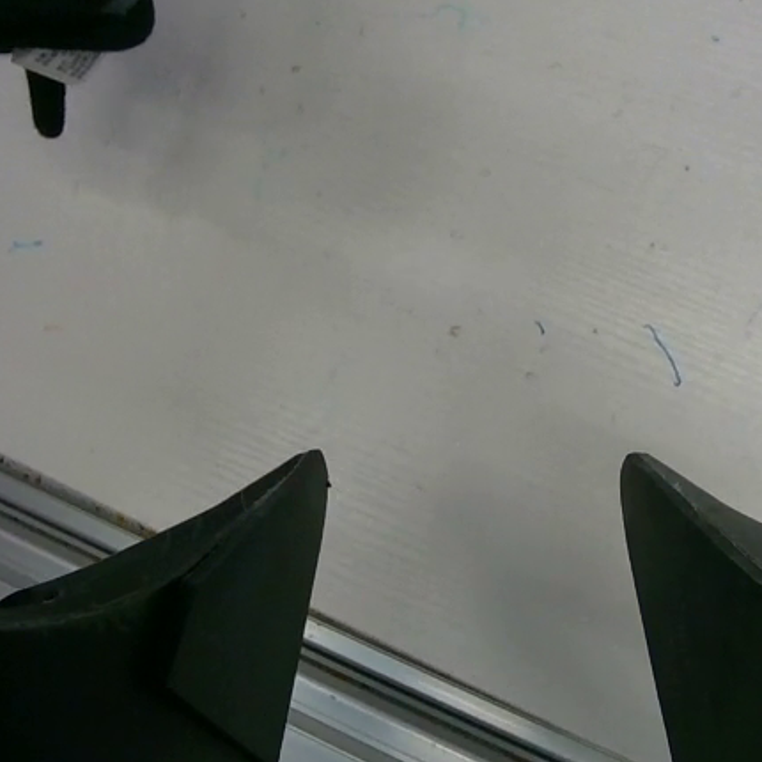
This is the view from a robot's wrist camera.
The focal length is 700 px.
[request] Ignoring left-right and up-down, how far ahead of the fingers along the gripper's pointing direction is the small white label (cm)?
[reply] 13.3 centimetres
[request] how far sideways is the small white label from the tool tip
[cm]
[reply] Left 12.7 centimetres
